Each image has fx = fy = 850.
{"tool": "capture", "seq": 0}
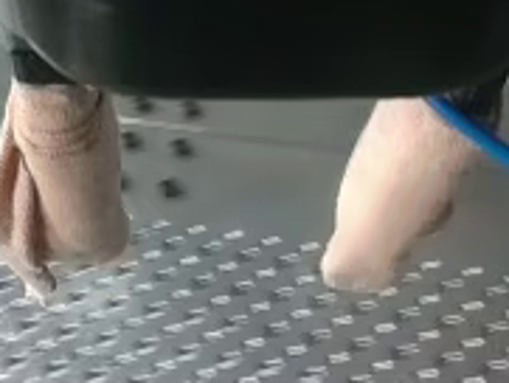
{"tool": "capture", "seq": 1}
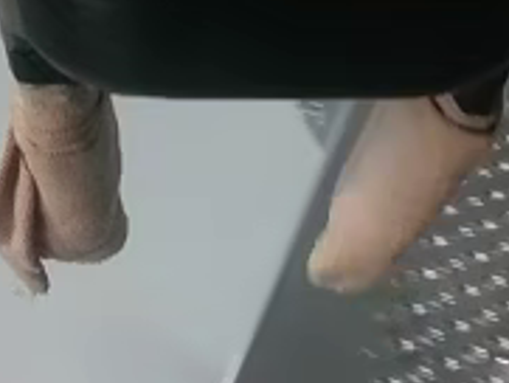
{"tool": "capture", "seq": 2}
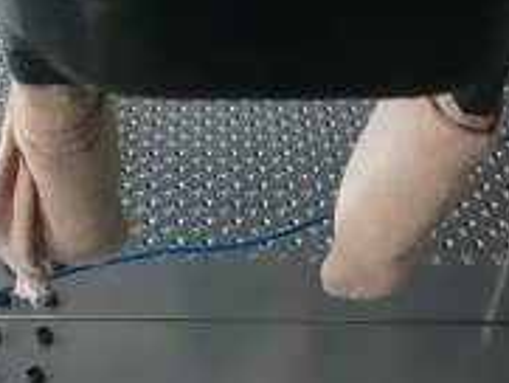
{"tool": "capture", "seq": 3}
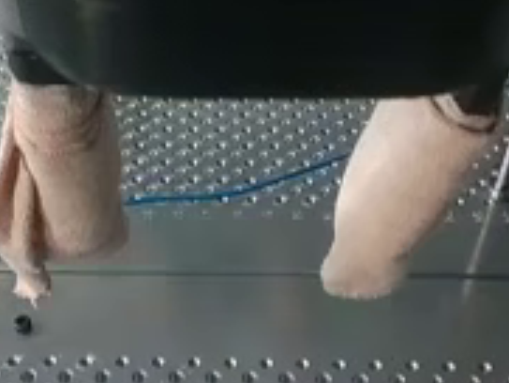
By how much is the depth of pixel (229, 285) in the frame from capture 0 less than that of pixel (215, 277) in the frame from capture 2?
11.4cm.
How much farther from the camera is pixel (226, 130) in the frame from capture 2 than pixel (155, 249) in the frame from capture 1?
27.7cm.
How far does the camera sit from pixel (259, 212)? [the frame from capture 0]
Roughly 45.9cm.
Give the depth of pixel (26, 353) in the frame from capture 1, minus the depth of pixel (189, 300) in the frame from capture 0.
-6.7cm.
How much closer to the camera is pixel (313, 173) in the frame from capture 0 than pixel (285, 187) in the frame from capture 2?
14.7cm.
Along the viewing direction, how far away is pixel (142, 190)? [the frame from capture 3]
Roughly 58.2cm.
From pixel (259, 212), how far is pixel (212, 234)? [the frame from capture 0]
Roughly 2.9cm.
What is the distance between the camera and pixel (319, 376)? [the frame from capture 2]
Roughly 48.8cm.
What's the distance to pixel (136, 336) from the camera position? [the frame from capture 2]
Roughly 50.2cm.
